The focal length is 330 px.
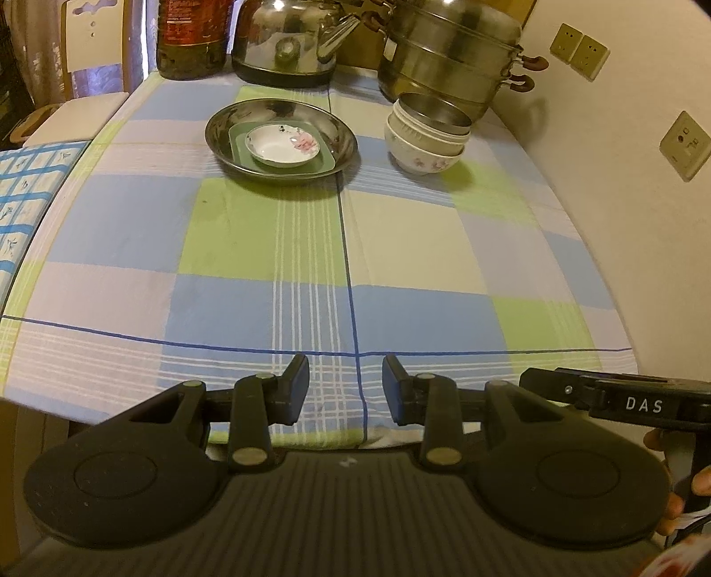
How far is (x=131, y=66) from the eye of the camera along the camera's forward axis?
1003 millimetres

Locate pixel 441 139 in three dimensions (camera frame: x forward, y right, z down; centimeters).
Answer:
(39.6, 12.3, -18.9)

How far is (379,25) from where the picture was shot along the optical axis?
571 mm

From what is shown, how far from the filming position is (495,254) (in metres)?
0.420

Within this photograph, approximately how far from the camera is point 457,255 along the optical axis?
40.0 centimetres

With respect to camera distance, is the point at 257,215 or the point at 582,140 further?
the point at 582,140

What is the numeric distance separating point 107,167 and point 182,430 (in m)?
0.455

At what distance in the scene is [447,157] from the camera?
0.414m

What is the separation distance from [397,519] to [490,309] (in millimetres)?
358

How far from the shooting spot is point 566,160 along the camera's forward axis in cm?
55.1

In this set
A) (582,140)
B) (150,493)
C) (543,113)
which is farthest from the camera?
(543,113)

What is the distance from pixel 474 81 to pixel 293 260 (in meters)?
0.491

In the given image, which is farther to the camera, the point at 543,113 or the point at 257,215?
the point at 543,113

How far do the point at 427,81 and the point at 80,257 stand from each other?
24.29 inches

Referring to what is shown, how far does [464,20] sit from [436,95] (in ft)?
0.546

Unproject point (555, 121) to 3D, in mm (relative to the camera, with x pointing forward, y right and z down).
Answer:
(564, 462, -358)

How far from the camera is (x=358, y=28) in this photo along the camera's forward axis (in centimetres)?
61.3

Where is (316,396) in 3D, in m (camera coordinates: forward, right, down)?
(0.268, -0.027, 0.097)

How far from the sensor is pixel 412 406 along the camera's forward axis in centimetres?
9.8

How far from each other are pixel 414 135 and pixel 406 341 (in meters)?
0.268

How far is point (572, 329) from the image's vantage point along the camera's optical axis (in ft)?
1.243

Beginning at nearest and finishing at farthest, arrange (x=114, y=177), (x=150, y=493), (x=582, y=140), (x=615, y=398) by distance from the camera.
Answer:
(x=150, y=493) < (x=615, y=398) < (x=114, y=177) < (x=582, y=140)
